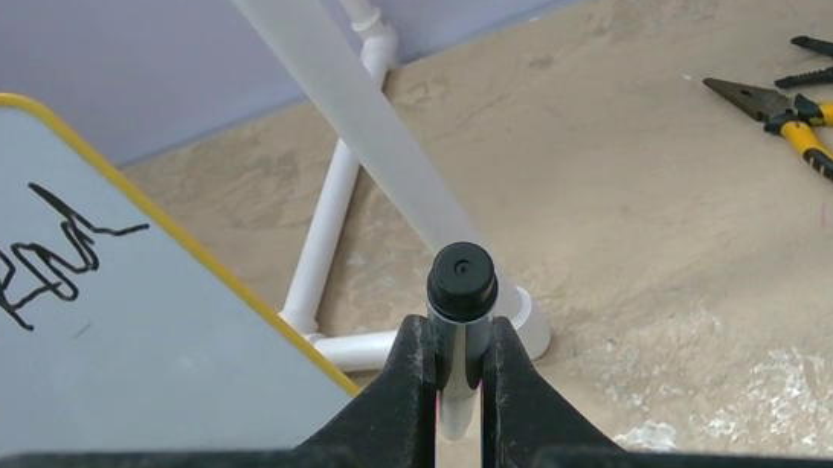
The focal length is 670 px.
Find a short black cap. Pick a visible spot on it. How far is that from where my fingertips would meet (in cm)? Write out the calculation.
Where the fingertips would meet: pixel (460, 378), depth ≈ 14.8 cm
Short black cap: pixel (463, 275), depth ≈ 10.3 cm
Forward = object depth − fingertip depth = 10.3 − 14.8 = -4.5 cm
Right of the fingertips ≈ 0.1 cm
Down from the fingertips ≈ -2.4 cm
Straight-line distance = √(forward² + right² + down²) = √((-4.5)² + 0.1² + (-2.4)²) = 5.1 cm
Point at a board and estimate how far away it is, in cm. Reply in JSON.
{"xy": [31, 323], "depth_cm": 32.4}
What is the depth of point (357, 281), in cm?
53.2
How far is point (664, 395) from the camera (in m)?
0.38
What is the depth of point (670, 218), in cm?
43.8
